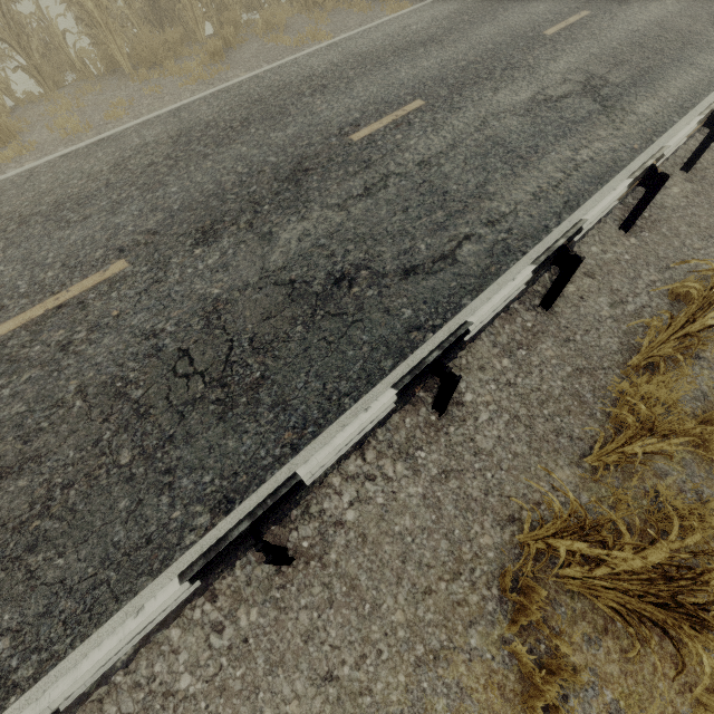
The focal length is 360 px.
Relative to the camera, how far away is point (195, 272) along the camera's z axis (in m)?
4.62

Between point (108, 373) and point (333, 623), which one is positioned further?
point (108, 373)

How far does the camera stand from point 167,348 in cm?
407

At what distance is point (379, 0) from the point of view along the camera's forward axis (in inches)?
395

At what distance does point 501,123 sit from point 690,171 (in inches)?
122

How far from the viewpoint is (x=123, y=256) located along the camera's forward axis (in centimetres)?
481

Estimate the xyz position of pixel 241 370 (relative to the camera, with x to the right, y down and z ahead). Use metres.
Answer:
(-1.27, 0.15, 3.93)

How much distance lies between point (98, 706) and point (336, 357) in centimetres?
342

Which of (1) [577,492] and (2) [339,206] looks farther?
(2) [339,206]

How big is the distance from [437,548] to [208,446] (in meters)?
2.38

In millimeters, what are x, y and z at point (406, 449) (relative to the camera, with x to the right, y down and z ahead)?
(508, 941, 3650)

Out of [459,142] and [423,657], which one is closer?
[423,657]

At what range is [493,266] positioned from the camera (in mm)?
4668

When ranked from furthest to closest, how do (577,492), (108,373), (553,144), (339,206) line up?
(553,144)
(339,206)
(108,373)
(577,492)

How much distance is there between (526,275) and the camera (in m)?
3.55

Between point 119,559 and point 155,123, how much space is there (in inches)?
291

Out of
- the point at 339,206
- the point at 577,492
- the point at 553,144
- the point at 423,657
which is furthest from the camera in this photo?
the point at 553,144

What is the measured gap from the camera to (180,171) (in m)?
5.79

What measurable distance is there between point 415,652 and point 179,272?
4.77 meters

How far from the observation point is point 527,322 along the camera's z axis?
14.4ft

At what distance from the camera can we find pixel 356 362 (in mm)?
3990

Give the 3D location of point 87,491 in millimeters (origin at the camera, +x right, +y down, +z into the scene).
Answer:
(-2516, 1255, 3334)

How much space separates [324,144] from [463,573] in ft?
20.9
